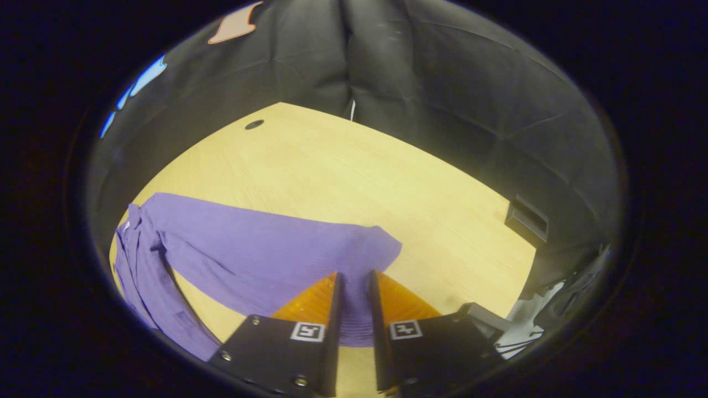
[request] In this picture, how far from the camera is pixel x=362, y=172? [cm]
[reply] 23.6 cm.
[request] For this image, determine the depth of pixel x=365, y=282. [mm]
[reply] Its depth is about 138 mm.
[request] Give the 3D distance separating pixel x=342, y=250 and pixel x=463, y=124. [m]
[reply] It's about 0.462 m.
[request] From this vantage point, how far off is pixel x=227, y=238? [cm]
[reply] 16.5 cm from the camera.
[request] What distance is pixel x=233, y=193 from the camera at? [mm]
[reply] 217 mm, roughly.
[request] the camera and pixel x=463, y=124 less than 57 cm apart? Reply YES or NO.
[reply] YES
